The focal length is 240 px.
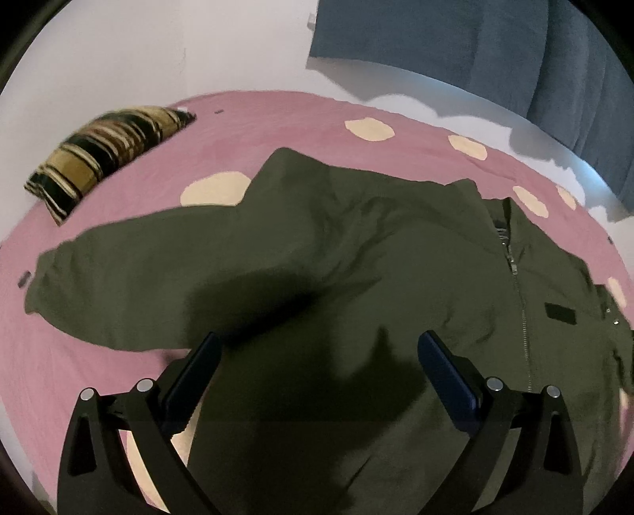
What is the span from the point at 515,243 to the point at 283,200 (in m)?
0.324

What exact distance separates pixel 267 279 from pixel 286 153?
14.8cm

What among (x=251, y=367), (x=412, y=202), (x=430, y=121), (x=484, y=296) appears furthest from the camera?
(x=430, y=121)

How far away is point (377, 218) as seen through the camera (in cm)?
25.3

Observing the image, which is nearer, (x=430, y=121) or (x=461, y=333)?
(x=461, y=333)

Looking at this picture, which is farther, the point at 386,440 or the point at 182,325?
the point at 182,325

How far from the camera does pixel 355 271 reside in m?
0.201

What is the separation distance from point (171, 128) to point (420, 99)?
0.736 metres

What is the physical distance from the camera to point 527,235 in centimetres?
27.8

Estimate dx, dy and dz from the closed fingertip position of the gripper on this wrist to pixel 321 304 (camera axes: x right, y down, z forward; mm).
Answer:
(0, -8, 46)

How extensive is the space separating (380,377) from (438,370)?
6.9 cm

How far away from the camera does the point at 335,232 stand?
222 mm

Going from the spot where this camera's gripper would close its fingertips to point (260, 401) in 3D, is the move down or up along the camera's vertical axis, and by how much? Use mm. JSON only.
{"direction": "down", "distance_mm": 47}

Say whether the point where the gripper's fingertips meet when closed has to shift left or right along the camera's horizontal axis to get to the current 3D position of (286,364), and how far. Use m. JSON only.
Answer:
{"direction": "left", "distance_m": 0.022}

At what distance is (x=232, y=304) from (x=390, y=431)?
13.3 centimetres

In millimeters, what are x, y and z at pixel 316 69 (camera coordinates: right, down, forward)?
(-15, -674, 623)

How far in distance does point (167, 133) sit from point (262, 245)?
0.476 m

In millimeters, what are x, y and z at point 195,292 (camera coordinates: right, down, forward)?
(-96, 19, 166)

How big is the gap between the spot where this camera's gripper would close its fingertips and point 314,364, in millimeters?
32

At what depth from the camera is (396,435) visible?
0.120m

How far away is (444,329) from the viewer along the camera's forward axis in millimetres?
178

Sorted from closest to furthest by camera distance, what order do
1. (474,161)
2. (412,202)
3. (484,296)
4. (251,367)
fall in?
(251,367), (484,296), (412,202), (474,161)

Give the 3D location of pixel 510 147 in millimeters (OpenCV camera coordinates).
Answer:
(676, -425, 587)

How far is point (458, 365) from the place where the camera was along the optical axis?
7.5cm

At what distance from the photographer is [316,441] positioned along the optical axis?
116mm

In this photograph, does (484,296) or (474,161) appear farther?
(474,161)

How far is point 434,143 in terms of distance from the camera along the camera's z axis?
0.436m
